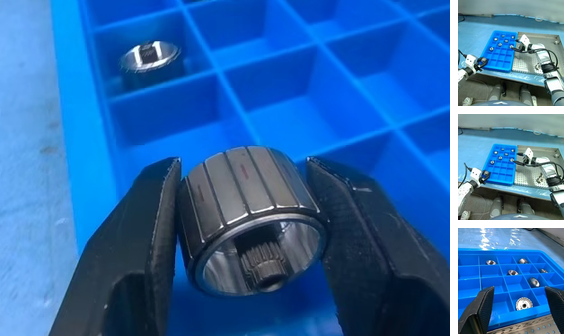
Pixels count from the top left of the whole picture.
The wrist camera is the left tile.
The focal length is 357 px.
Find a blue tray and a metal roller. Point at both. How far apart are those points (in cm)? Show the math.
Blue tray: at (73, 109), depth ~ 12.2 cm
Metal roller: at (251, 218), depth ~ 7.6 cm
Offset across the image ~ 6.1 cm
Depth offset = 12.2 - 7.6 = 4.6 cm
Straight-line distance = sqrt(offset across the image**2 + depth offset**2) = sqrt(6.1**2 + 4.6**2) = 7.6 cm
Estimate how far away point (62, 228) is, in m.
0.15
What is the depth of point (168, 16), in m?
0.19
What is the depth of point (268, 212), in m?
0.08
